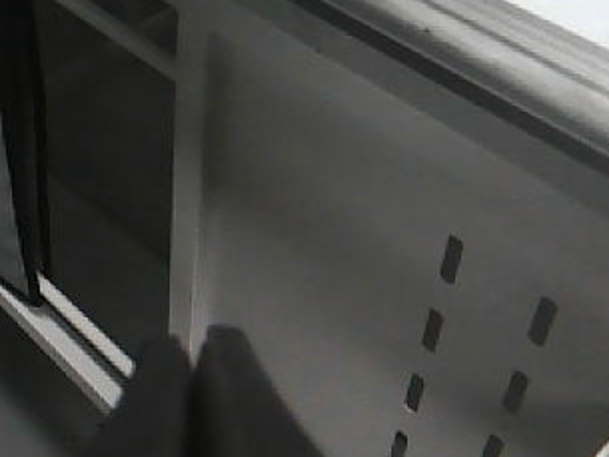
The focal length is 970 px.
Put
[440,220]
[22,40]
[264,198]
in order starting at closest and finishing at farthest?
1. [440,220]
2. [264,198]
3. [22,40]

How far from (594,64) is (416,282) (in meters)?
0.18

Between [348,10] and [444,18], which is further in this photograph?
[348,10]

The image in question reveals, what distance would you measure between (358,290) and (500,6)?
0.21 meters

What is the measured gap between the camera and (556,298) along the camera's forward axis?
368 millimetres

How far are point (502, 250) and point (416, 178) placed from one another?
4.4 cm

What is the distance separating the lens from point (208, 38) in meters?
0.42

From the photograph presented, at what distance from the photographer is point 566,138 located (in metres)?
0.28

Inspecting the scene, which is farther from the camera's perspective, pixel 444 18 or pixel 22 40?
pixel 22 40

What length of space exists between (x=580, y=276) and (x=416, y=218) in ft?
0.24

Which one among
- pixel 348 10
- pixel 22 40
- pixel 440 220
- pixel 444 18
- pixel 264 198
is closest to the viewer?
pixel 444 18

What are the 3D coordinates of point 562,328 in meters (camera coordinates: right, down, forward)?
(0.093, 0.035, 0.374)

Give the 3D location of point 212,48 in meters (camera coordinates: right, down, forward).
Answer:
(-0.042, -0.083, 0.443)

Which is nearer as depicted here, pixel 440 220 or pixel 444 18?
pixel 444 18

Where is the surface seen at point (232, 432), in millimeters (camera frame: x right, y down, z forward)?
(-7, 18, 91)

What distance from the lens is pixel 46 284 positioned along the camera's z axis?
27.91 inches

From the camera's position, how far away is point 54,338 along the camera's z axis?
72.2 centimetres

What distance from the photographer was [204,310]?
0.58 metres

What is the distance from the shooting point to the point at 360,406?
50.5 cm

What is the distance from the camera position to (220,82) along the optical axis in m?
0.44

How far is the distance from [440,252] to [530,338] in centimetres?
4.6

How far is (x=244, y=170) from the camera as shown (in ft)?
1.57

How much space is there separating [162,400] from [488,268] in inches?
11.88
